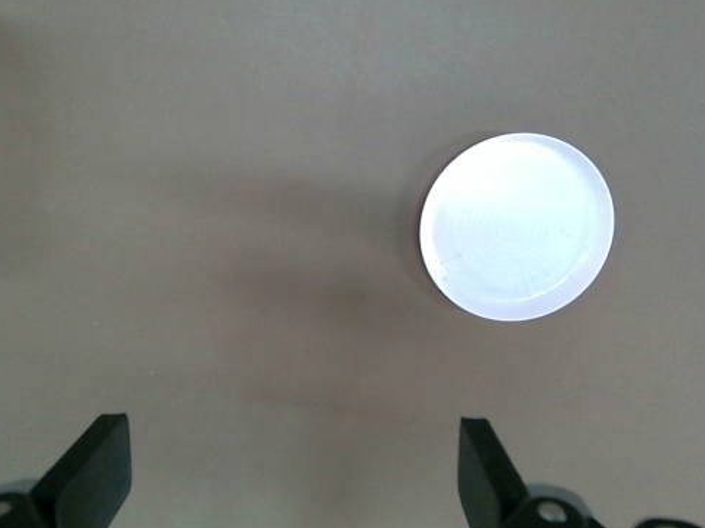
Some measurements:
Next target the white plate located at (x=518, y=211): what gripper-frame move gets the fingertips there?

Move 19.1 cm to the right, 3.1 cm up and 38.6 cm forward.

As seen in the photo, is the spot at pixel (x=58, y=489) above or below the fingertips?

The spot at pixel (x=58, y=489) appears below the fingertips in the photo.

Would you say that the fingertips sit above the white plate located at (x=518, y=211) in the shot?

No.

